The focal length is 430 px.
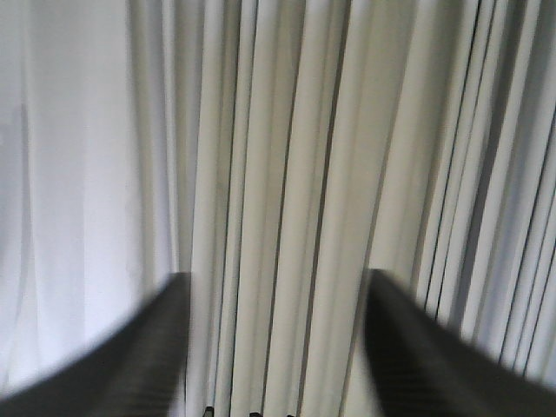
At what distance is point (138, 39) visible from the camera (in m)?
0.994

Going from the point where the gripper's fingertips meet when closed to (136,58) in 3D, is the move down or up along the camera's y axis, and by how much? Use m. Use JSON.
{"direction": "up", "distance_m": 0.343}

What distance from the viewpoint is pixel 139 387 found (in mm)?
68

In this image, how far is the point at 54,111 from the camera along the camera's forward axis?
1.017 meters

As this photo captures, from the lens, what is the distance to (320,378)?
1.305m

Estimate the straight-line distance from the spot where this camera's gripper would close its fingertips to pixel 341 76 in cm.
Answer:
99.7

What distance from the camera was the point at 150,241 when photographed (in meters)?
1.164

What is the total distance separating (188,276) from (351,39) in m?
1.006

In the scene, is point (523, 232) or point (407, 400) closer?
point (407, 400)

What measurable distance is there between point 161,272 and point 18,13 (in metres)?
0.719

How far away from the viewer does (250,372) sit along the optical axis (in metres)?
1.305

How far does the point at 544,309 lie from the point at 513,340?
0.119 meters

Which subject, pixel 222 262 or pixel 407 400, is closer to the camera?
pixel 407 400

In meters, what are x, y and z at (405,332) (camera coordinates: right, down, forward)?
(0.024, 0.027, 0.085)

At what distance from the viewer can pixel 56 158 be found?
1042 mm

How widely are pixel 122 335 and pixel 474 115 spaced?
1.149 metres

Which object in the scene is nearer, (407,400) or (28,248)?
(407,400)

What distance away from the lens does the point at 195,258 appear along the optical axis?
1.201 metres

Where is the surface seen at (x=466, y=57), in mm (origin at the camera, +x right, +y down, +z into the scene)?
(441, -324, 1037)

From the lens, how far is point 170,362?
89 mm

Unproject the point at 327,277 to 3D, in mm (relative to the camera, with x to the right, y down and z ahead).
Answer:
(130, 236, 1206)

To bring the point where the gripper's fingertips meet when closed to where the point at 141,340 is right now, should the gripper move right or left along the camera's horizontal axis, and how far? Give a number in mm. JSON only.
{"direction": "left", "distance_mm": 26}

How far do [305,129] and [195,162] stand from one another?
0.986ft

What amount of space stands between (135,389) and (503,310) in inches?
53.73

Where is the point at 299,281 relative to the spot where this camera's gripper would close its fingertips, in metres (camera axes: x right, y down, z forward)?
(0.051, 0.226, 1.124)
